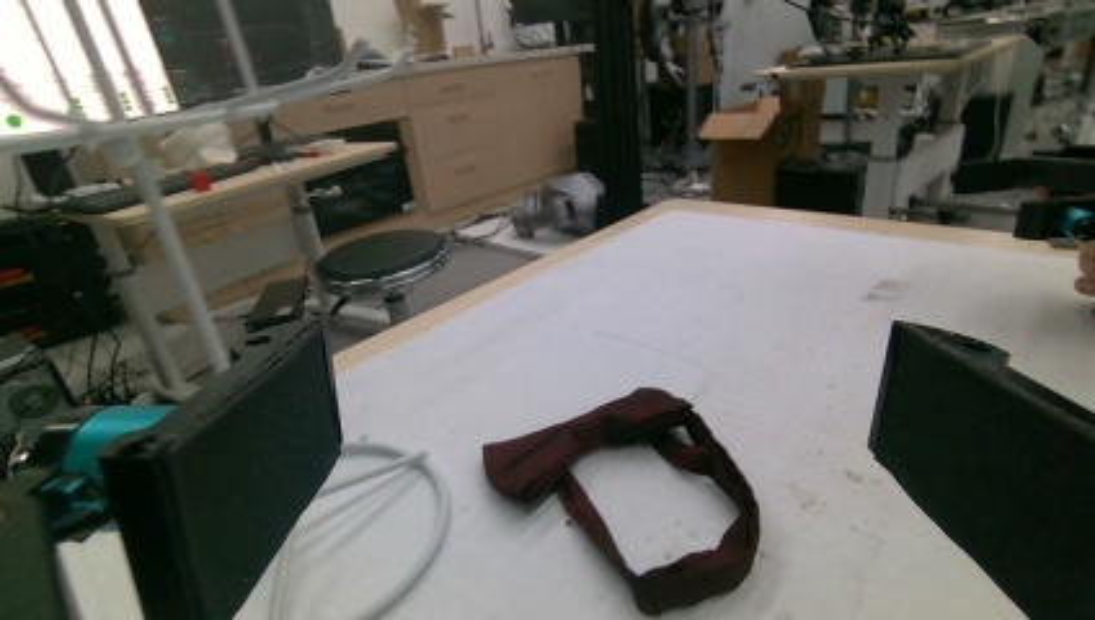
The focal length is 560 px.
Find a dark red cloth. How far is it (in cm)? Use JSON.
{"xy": [525, 461], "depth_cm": 30.1}
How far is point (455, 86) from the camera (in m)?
2.85
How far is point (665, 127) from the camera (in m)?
3.62
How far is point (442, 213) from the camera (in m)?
3.01
